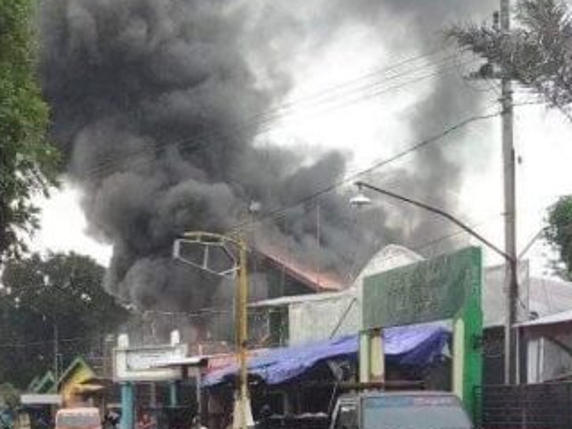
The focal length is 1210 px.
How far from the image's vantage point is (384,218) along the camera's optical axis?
4464 cm

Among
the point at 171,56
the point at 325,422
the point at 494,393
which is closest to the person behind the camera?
the point at 325,422

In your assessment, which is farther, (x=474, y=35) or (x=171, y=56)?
(x=171, y=56)

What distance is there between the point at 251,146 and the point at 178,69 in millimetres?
4028

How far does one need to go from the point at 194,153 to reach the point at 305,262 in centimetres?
580

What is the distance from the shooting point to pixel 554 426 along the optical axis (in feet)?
60.6

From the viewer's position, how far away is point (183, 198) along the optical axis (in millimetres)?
41646

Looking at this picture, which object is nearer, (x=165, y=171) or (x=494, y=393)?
(x=494, y=393)

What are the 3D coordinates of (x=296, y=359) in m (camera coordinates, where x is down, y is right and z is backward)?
(3.37, 0.25, -28.20)

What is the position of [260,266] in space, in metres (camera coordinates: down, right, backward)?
(1.99, -0.96, -46.54)

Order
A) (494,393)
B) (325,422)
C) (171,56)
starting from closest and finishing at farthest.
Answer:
(325,422) → (494,393) → (171,56)

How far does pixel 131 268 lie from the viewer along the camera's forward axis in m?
43.6

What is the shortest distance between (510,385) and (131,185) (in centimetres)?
2386

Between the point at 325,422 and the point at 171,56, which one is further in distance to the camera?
the point at 171,56

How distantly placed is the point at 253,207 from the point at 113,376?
56.5 ft

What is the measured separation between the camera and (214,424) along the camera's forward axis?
39.1 metres

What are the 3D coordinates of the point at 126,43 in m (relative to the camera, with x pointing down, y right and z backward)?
(-5.83, -5.46, -41.58)

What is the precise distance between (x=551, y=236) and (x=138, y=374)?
16567 mm

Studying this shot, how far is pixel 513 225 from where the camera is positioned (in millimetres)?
20618

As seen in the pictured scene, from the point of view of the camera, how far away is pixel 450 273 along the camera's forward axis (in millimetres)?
22840

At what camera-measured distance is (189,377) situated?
41.5 m

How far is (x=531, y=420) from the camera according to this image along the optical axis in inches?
756

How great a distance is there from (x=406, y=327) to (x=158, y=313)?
71.6ft
